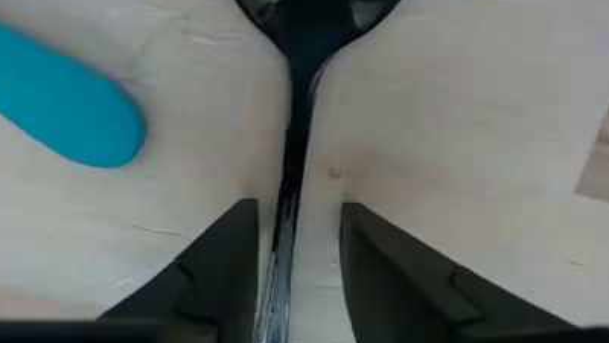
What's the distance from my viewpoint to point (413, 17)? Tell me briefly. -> 9.7 cm.
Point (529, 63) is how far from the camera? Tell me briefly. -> I'd say 10.2 cm.
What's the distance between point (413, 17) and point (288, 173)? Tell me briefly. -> They're about 4.0 cm apart.
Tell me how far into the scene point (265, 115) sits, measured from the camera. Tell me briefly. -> Estimated at 10.2 cm.
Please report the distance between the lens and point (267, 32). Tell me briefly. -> Its depth is about 9.5 cm.
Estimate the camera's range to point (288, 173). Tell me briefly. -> Roughly 10.7 cm from the viewpoint.
